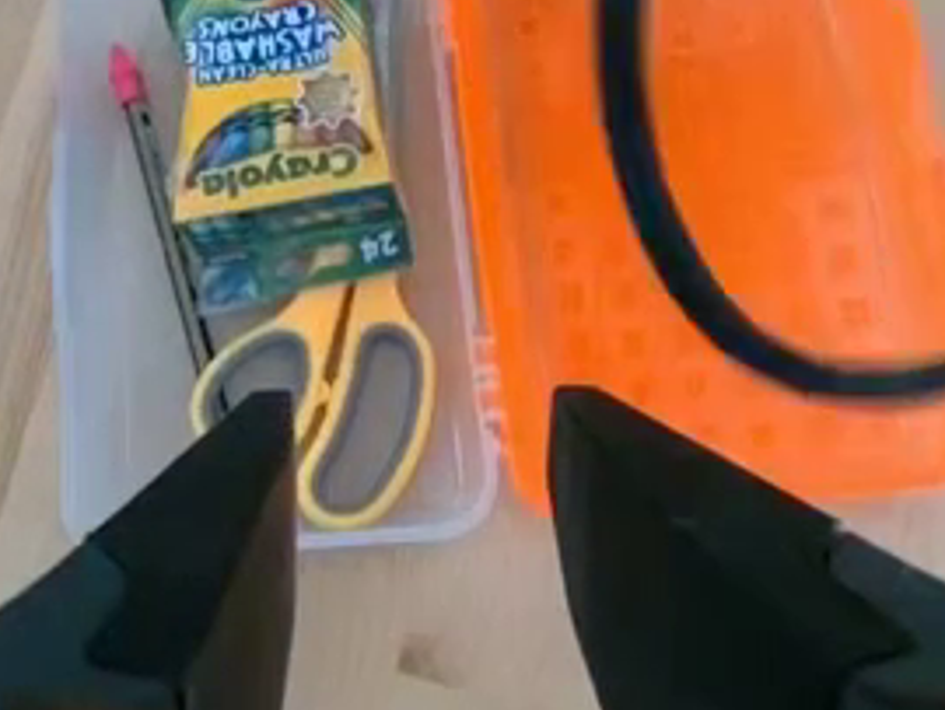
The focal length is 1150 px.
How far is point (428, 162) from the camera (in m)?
0.40
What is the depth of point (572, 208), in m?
0.39
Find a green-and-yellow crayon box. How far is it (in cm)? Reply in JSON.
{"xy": [281, 187], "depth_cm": 36.4}
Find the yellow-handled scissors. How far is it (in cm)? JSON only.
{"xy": [344, 320], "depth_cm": 37.6}
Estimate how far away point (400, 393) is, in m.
0.37
